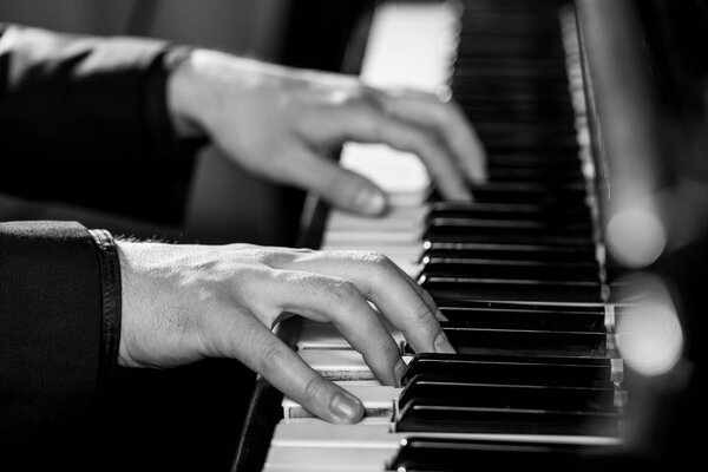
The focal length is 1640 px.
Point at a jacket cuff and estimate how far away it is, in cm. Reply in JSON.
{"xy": [109, 303], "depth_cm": 74.6}
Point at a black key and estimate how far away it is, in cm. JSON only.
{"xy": [504, 420], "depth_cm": 68.7}
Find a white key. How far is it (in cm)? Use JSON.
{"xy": [364, 393], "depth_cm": 72.8}
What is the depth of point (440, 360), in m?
0.724
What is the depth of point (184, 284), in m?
0.754
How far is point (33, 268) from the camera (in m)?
0.749
